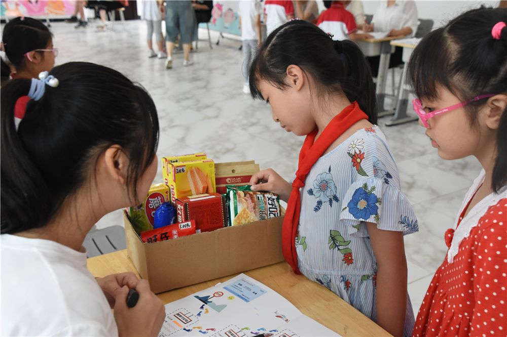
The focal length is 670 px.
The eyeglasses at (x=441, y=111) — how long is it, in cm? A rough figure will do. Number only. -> 14
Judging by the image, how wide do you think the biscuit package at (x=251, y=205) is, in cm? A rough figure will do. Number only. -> 10
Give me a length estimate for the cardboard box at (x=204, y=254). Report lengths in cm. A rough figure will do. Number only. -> 27
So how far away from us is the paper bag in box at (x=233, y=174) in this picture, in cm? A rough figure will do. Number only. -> 135
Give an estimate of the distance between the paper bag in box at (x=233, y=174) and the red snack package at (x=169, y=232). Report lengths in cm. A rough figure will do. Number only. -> 21
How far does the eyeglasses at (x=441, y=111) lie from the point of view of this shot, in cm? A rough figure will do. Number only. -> 111
